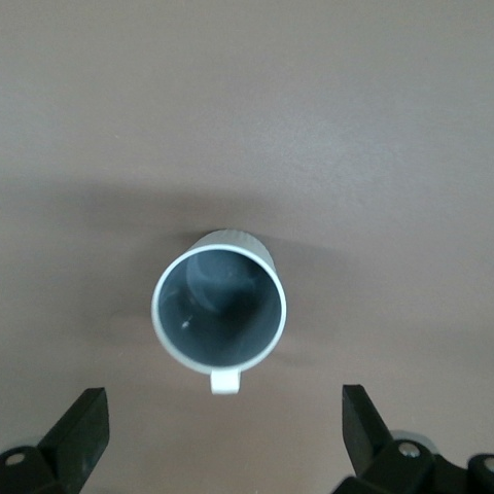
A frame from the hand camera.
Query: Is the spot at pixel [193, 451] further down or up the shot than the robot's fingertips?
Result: down
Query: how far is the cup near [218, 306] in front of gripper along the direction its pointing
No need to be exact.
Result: about 18 centimetres
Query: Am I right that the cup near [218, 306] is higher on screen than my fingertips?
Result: yes
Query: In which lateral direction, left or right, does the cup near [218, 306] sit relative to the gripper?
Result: left
